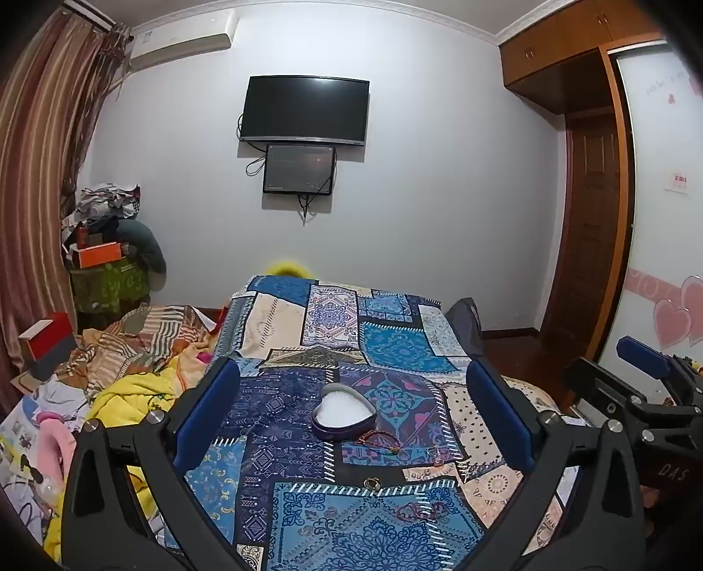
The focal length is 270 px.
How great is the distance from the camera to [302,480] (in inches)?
10.61

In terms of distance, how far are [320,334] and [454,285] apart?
4.314 feet

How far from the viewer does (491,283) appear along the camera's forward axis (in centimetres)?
185.7

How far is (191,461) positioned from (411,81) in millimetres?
1949

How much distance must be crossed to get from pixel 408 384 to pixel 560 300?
2013mm

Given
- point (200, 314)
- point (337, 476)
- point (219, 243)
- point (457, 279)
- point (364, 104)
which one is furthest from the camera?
point (457, 279)

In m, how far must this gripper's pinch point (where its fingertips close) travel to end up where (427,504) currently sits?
0.280

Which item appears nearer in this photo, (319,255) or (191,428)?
(191,428)

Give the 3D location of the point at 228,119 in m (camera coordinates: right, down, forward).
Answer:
(-0.760, -1.003, 1.308)

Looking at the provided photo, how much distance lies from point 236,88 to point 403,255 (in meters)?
1.551

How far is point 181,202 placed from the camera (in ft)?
4.600

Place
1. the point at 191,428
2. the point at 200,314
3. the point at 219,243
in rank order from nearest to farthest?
the point at 191,428, the point at 200,314, the point at 219,243

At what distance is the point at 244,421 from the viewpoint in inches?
14.13

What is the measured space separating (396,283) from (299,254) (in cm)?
64.8

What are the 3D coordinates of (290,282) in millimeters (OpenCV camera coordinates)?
(-224, -1, 955)

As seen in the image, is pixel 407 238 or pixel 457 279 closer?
pixel 407 238

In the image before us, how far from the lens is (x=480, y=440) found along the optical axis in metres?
0.351

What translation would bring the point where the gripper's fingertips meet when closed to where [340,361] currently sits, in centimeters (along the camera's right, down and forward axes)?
(-2.6, 13.3, 43.2)

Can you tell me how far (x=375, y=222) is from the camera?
1.615 meters

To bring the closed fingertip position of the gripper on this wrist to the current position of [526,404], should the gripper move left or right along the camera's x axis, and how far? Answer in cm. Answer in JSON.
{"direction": "right", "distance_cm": 6.0}

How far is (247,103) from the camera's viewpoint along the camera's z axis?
4.051ft

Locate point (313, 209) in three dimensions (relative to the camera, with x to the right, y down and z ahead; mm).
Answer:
(-234, -432, 1546)

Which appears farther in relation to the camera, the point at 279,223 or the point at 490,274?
the point at 490,274

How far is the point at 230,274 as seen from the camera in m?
1.583

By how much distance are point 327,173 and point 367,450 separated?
139.0cm

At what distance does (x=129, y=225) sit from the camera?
1.154 metres

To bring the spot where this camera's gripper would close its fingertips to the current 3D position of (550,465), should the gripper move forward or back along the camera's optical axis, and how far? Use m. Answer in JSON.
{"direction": "back", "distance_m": 0.087}
